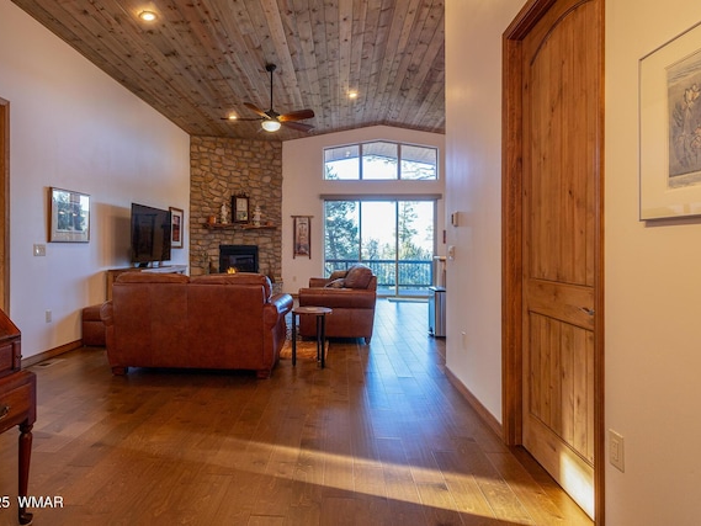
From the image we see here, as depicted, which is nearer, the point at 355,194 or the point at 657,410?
the point at 657,410

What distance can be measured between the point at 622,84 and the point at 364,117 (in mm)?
7671

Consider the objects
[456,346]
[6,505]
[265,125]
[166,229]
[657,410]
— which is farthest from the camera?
[166,229]

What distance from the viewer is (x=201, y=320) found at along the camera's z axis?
342 centimetres

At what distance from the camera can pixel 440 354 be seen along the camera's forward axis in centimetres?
432

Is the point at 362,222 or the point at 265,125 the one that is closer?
the point at 265,125

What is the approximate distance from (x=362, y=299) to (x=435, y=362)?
3.87 ft

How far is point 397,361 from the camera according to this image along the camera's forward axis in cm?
405

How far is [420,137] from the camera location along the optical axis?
937 centimetres

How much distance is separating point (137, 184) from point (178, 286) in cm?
360

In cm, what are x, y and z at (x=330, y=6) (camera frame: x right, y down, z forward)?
(-21, -283, 436)

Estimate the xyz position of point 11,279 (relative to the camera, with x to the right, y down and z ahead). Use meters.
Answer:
(-3.16, 0.15, 3.76)

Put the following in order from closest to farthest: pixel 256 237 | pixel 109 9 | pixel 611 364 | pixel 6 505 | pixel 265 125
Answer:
pixel 611 364 → pixel 6 505 → pixel 109 9 → pixel 265 125 → pixel 256 237

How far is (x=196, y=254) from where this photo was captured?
870 cm

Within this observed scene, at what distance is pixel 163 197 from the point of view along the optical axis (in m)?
7.22

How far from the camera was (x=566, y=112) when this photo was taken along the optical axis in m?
1.81

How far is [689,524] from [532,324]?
3.64 feet

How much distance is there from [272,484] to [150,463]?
0.69 metres

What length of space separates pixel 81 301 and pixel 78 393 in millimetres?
2099

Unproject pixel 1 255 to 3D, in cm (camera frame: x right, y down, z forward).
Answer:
(-317, -7, 365)

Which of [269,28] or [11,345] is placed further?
[269,28]

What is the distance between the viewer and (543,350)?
79.5 inches

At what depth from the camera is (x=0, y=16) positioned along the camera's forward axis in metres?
3.61
